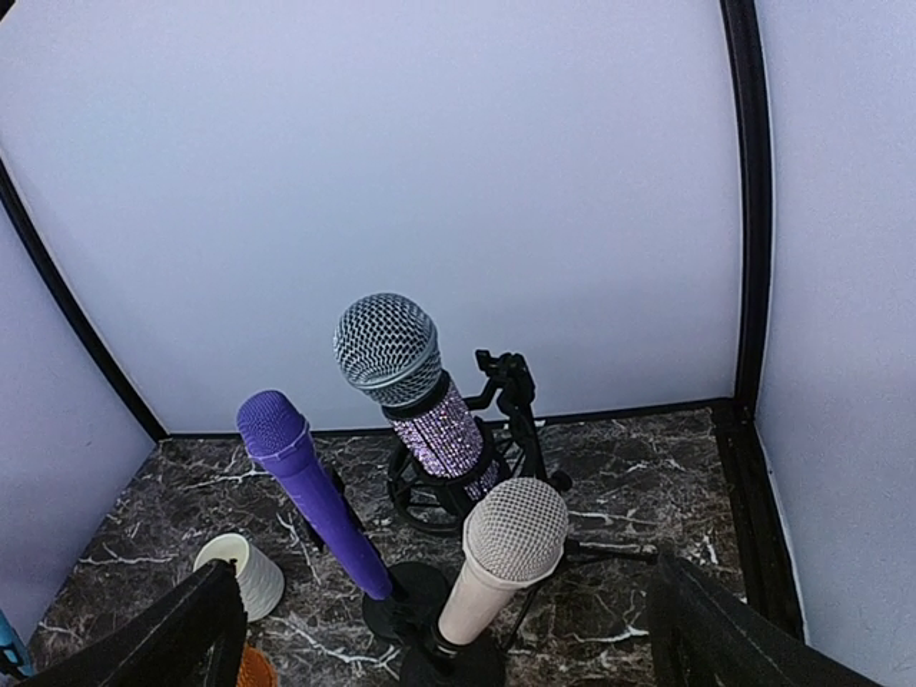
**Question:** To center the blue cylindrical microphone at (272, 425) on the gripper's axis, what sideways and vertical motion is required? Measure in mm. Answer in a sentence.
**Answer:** It's 116 millimetres left and 96 millimetres down in the gripper's frame.

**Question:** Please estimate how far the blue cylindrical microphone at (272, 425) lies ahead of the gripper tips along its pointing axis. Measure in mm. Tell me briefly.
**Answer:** About 196 millimetres along the axis.

